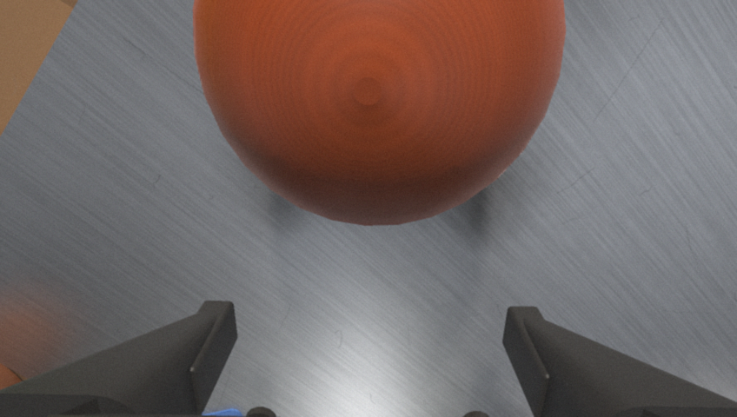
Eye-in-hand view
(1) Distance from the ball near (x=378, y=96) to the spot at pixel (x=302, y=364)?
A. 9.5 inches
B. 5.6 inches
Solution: B
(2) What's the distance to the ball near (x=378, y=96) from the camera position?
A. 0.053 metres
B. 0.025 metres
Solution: A
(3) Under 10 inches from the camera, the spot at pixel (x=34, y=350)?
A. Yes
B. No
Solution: A
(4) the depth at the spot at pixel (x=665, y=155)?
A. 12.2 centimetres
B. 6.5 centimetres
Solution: A
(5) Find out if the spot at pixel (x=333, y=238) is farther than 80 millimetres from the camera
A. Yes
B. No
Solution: A
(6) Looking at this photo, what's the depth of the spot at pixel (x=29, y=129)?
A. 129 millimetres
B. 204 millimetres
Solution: A
